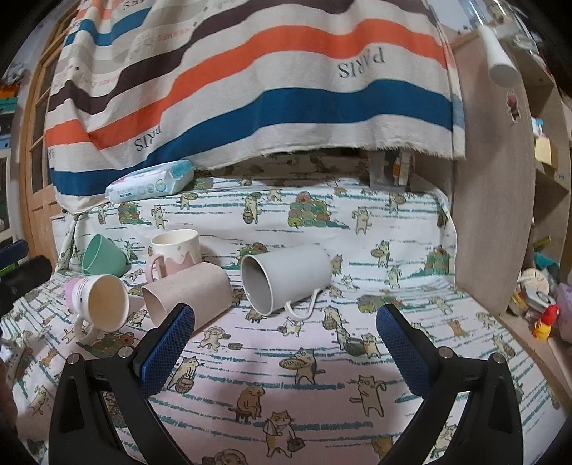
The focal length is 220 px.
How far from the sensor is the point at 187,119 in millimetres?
385

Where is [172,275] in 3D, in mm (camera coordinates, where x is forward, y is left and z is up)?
(250, 144, -43)

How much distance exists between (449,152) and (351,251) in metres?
0.27

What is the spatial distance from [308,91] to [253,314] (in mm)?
356

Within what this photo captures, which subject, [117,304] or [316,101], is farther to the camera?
[316,101]

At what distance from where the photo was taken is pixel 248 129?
0.37 meters

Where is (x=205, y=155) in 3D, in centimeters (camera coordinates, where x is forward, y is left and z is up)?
(42.5, 17.3, 18.6)

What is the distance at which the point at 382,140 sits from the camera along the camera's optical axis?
29.2 centimetres

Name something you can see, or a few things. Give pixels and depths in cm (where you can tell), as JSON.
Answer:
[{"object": "beige tumbler", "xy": [189, 293], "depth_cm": 22.8}, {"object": "green cup", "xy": [104, 255], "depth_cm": 34.7}, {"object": "pink-and-cream mug", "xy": [175, 255], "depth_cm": 29.6}, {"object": "wooden panel", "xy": [492, 178]}, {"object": "grey mug", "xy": [286, 275], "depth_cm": 26.5}]

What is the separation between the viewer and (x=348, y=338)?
0.24 metres

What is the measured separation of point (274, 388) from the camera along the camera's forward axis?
17.1 cm

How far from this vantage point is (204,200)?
382mm

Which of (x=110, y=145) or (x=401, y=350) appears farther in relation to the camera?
(x=110, y=145)

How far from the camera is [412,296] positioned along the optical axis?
310 mm

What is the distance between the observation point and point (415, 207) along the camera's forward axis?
0.37m

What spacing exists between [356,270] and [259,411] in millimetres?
317

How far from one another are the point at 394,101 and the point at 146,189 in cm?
48.0

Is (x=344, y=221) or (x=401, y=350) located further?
(x=344, y=221)
